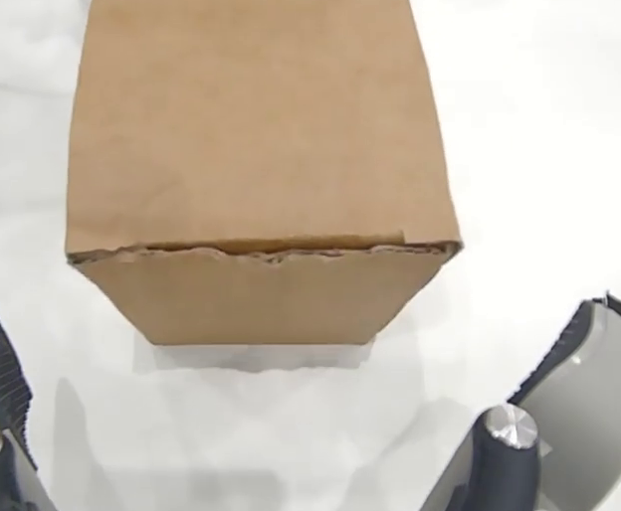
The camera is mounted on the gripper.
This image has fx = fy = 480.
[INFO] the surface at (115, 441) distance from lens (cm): 15.4
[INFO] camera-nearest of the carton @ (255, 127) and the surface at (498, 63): carton @ (255, 127)
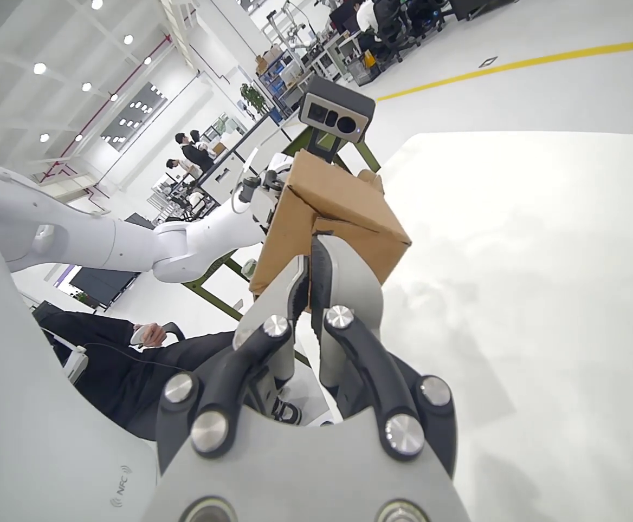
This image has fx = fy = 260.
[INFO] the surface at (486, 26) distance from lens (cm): 279.7
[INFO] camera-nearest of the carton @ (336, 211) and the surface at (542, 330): carton @ (336, 211)
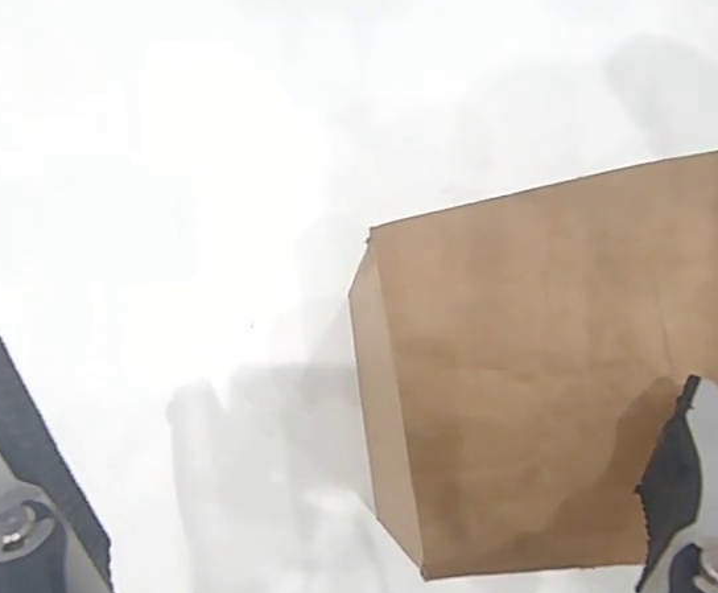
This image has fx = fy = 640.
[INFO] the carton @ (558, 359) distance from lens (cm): 13.2
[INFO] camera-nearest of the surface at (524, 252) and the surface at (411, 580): surface at (524, 252)
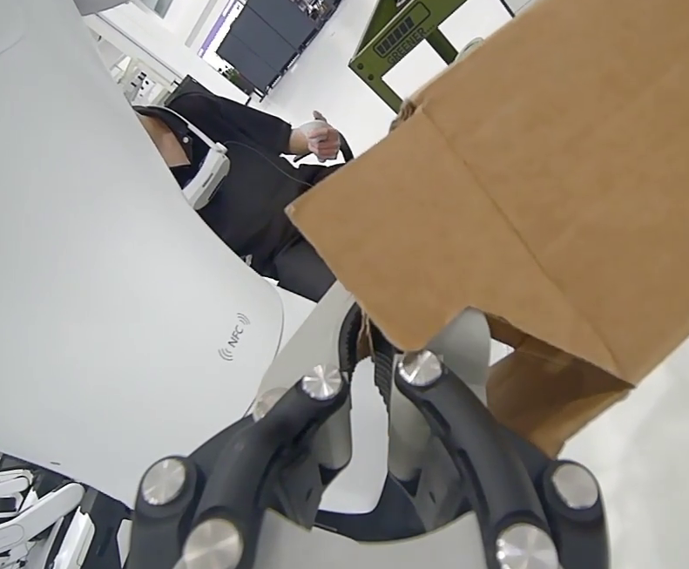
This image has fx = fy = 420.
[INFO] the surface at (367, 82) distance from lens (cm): 69.3
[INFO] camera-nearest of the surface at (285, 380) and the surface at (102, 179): surface at (285, 380)
